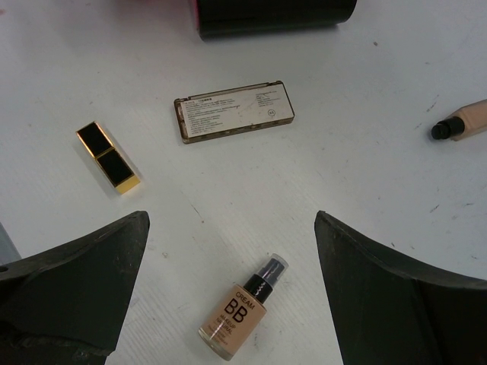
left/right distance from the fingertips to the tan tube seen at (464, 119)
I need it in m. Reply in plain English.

I need to move sideways to line up with the tan tube seen at (464, 119), and the move is 0.257 metres to the right.

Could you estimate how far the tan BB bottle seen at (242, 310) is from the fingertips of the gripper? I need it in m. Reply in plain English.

The Euclidean distance from the gripper fingertips to the tan BB bottle seen at (242, 310) is 0.130 metres.

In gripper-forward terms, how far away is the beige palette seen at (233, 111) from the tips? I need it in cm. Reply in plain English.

Measured along the approach axis, the fingertips are short of the beige palette seen at (233, 111) by 19.2 centimetres.

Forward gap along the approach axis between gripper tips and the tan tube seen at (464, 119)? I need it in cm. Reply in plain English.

The along-axis distance from the fingertips to the tan tube seen at (464, 119) works out to 19.2 centimetres.

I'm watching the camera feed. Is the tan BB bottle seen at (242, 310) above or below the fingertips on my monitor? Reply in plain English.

The tan BB bottle seen at (242, 310) appears below the fingertips in the frame.

